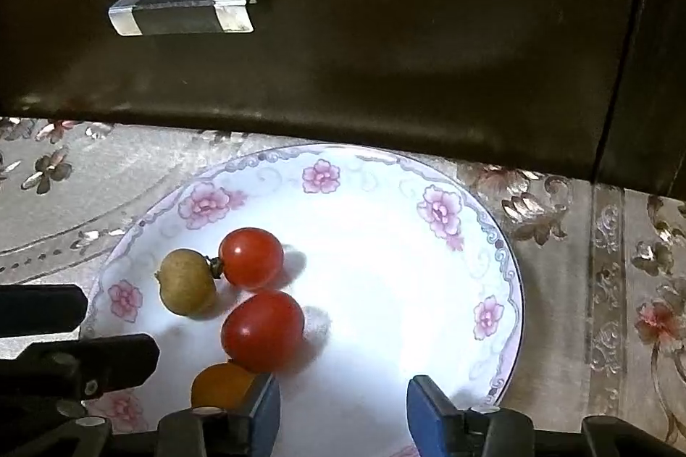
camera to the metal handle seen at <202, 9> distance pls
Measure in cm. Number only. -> 24.5
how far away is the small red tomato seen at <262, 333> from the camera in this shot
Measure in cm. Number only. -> 20.4
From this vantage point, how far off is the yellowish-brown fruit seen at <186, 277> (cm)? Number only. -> 22.4
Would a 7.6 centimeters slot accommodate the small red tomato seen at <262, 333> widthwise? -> yes
